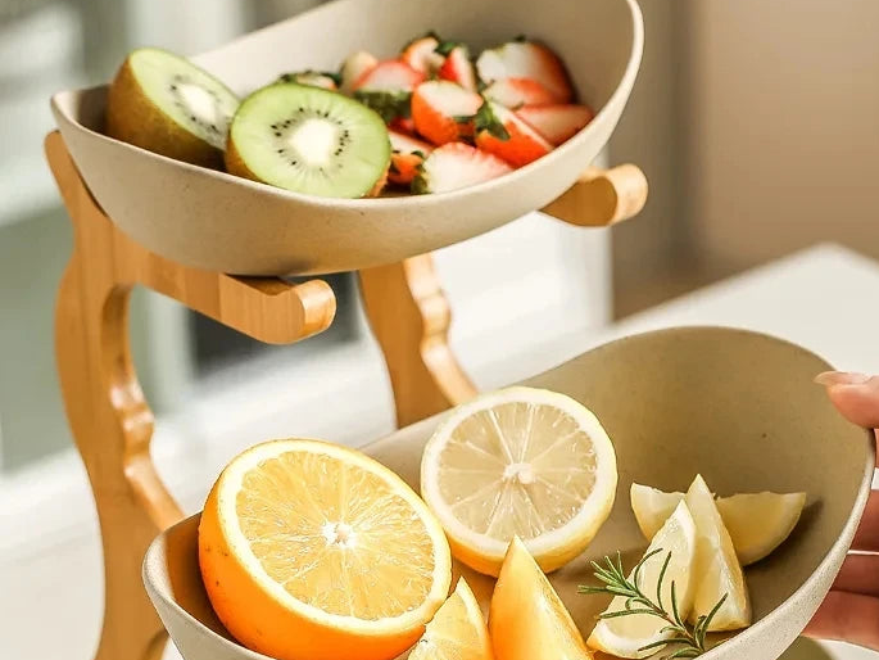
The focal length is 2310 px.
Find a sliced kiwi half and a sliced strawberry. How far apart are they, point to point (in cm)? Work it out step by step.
Sliced kiwi half: pixel (309, 141), depth ≈ 74.8 cm
Sliced strawberry: pixel (457, 168), depth ≈ 76.7 cm
Offset in the image plane ≈ 4.8 cm
Depth offset = 76.7 - 74.8 = 1.9 cm
Distance = √(offset in the image plane² + depth offset²) = √(4.8² + 1.9²) = 5.2 cm
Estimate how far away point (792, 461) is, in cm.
80.2
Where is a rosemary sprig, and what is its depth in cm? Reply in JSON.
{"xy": [652, 606], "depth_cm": 75.3}
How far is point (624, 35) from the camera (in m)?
0.810
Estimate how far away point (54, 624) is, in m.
1.021
